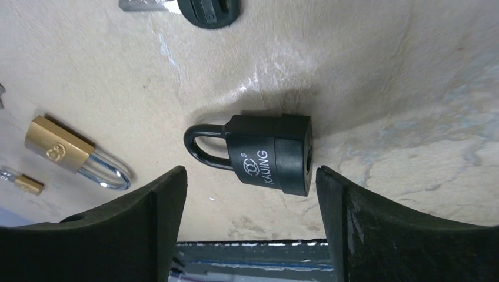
### If the image were rotated 90 degrees counterclockwise, would the small brass padlock near (50, 141) be below or above the black padlock near (269, 141)?
[a] above [b] below
b

### If you edit the photo so the small brass padlock near (50, 141) and the black padlock near (269, 141) trade places, would the small brass padlock near (50, 141) then be on the right or left of the black padlock near (269, 141)?
[a] left [b] right
b

